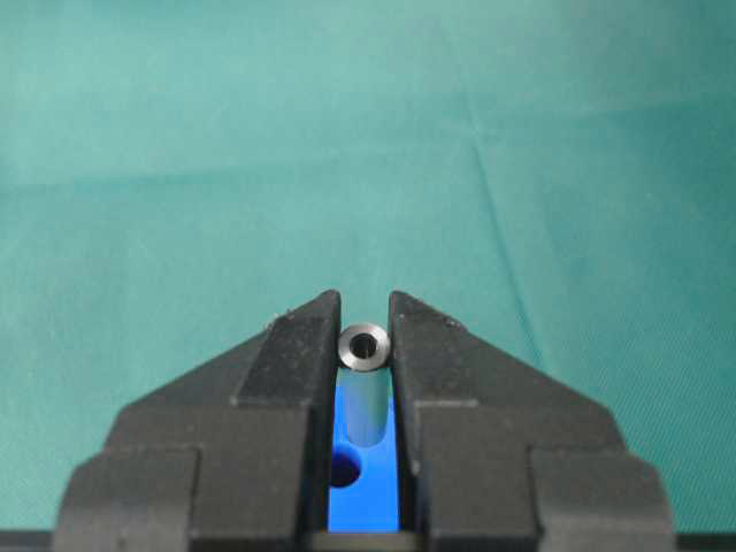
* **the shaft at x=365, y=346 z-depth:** 14.7 centimetres
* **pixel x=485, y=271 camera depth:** 31.2 centimetres
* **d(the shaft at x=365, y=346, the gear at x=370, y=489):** 8.6 centimetres
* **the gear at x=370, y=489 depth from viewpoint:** 21.9 centimetres
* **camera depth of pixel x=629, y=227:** 32.4 centimetres
